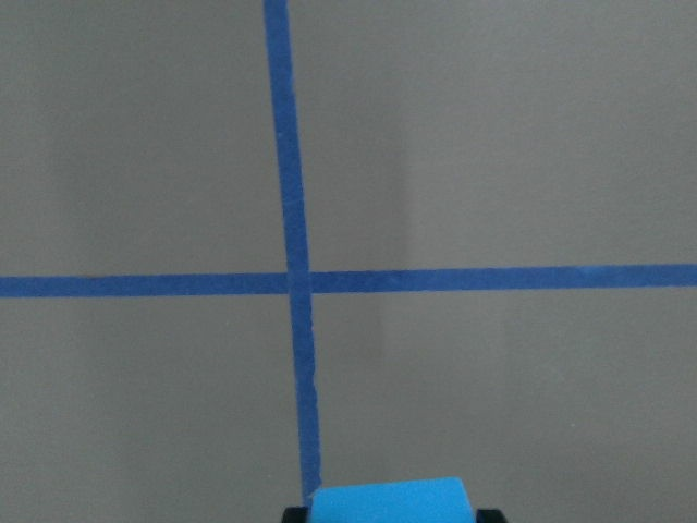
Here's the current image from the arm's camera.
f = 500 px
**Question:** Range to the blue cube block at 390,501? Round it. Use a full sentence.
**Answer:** The estimated depth of the blue cube block at 390,501 from the camera is 15 centimetres.

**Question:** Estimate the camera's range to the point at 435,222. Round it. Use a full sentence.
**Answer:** From where the picture was taken, the point at 435,222 is about 22 centimetres away.

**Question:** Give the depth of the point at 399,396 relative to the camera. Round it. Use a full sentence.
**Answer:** The distance between the lens and the point at 399,396 is 23 centimetres.

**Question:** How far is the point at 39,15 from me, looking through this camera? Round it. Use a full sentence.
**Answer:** The distance from the camera to the point at 39,15 is 21 centimetres.

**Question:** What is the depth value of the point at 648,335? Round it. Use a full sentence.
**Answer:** The photo places the point at 648,335 at a depth of 22 centimetres.

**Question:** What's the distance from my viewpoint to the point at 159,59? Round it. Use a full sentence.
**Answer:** The distance from the camera to the point at 159,59 comes out to 21 centimetres.

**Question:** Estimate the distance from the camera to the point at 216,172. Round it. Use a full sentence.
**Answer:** The camera depth at the point at 216,172 is 22 centimetres.

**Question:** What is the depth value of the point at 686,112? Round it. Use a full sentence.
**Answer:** The point at 686,112 is at a depth of 20 centimetres.

